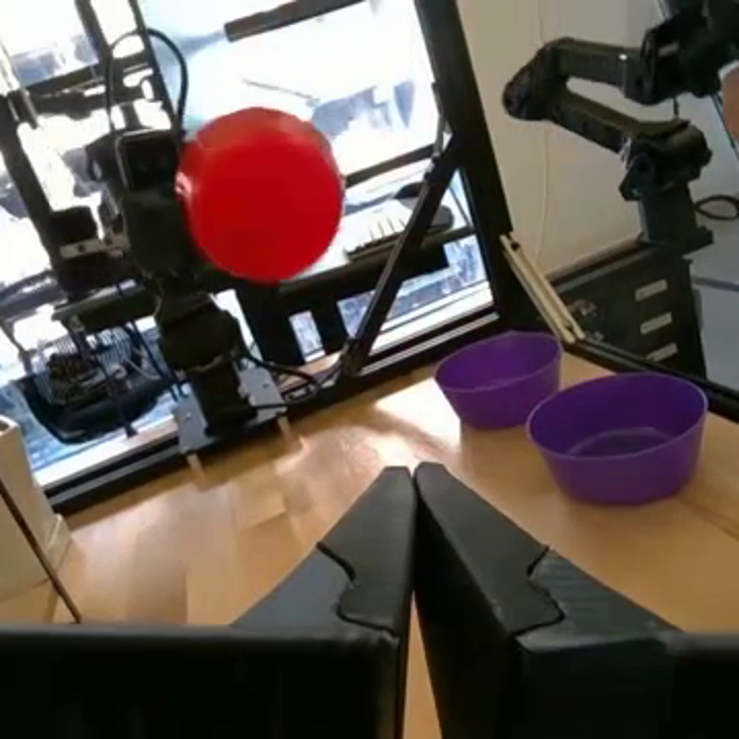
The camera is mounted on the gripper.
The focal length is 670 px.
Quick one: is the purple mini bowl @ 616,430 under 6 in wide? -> yes
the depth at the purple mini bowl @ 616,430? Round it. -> 52 cm
